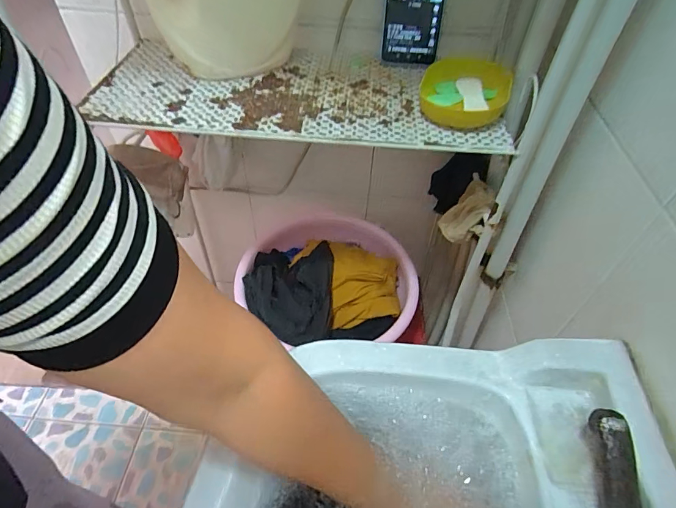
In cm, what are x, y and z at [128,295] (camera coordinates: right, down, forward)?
(-8.9, 1.8, 17.4)

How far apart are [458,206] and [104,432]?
111.3 cm

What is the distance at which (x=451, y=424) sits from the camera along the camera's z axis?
0.406 meters

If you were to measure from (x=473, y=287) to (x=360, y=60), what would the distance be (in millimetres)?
420

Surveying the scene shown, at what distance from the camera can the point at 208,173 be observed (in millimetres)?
762

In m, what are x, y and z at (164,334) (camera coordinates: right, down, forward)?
(-0.084, 0.039, 0.198)

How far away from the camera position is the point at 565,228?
2.172 feet

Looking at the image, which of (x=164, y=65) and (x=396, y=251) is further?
(x=396, y=251)

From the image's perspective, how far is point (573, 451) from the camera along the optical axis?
0.373 metres

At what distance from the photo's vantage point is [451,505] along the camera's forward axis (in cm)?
36.7

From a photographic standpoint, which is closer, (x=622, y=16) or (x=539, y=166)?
(x=622, y=16)

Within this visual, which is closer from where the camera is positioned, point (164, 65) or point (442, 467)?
point (442, 467)

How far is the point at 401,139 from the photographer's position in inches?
19.33

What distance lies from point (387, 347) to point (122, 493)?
0.948 metres

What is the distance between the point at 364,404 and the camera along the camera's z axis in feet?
1.341

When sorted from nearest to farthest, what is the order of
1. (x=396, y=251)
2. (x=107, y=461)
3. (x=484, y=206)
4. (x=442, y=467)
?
(x=442, y=467) < (x=484, y=206) < (x=396, y=251) < (x=107, y=461)

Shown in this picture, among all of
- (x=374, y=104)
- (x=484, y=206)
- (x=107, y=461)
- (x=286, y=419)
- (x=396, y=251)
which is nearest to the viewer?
(x=286, y=419)

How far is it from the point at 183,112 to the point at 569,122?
465mm

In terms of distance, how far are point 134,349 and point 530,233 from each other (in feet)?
2.145

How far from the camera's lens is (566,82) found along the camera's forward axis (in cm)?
44.5

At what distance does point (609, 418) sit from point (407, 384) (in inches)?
6.74

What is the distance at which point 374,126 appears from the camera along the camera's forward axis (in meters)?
0.511

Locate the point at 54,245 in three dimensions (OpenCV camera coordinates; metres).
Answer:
(-0.099, -0.003, 0.143)
